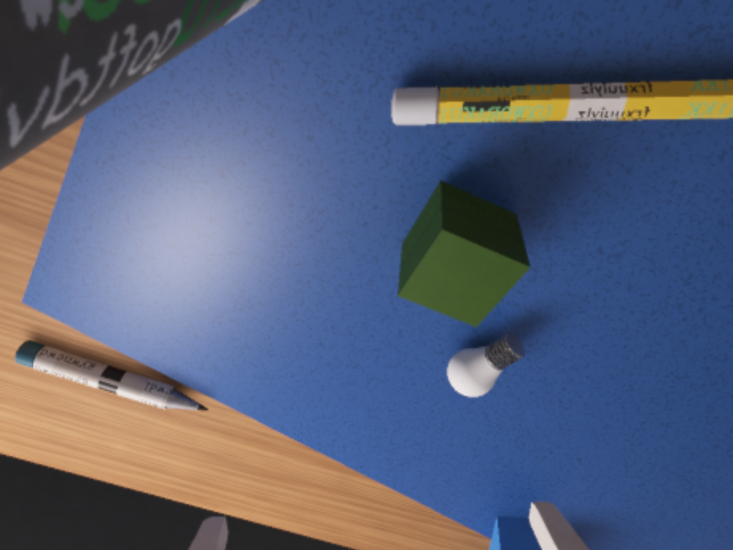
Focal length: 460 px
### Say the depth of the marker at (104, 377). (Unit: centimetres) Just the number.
24.5

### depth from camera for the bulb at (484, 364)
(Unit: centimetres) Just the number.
19.5

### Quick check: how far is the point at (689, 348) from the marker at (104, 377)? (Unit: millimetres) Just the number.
285

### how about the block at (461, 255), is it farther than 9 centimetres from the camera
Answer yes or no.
yes

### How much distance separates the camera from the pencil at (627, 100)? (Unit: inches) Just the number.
5.0

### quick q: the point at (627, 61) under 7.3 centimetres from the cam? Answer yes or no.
no

